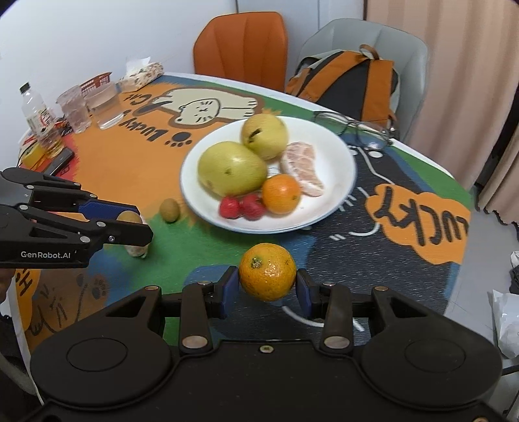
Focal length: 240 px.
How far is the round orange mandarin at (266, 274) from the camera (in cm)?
14.1
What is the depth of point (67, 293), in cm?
21.6
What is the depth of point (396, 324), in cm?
5.8
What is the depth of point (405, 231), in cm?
24.8
